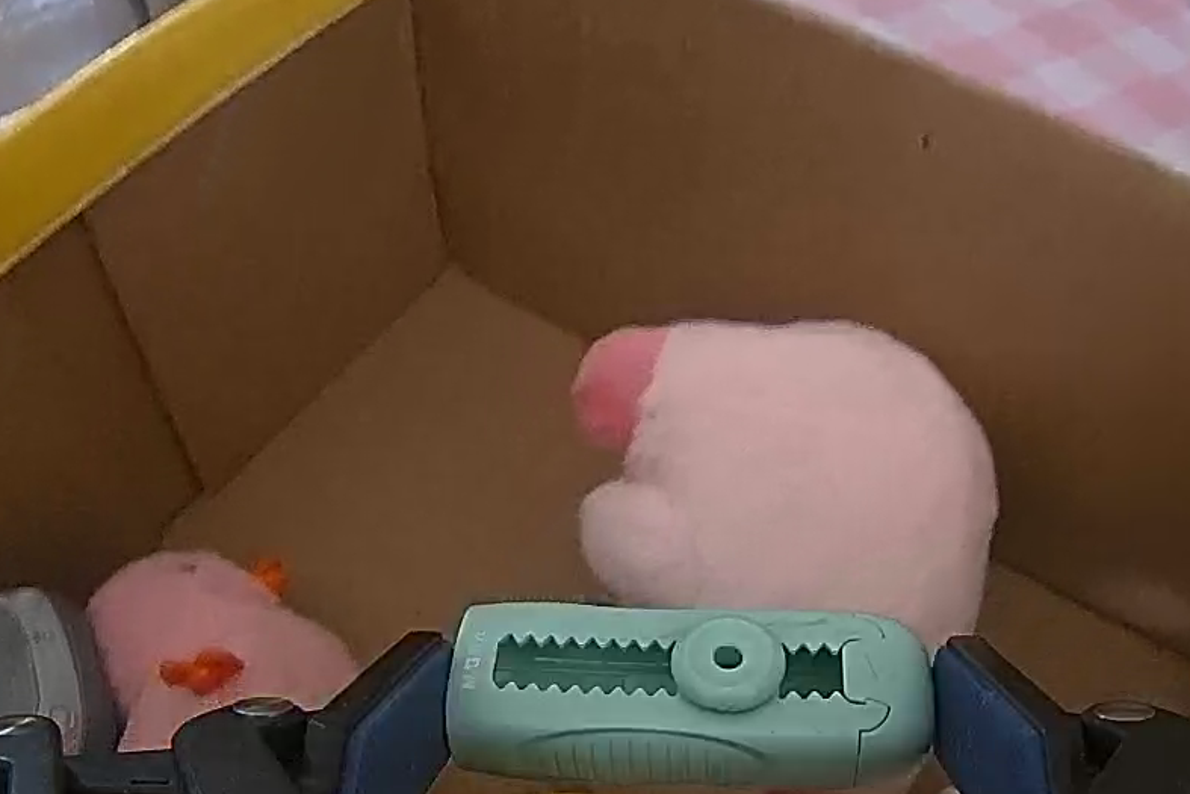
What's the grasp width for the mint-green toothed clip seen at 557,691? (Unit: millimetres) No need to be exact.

20 mm.

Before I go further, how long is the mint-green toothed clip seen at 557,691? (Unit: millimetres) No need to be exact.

55 mm.

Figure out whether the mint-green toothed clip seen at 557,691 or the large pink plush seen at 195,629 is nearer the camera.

The mint-green toothed clip.

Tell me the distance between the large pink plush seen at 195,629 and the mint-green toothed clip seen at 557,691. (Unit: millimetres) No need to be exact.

90 mm.

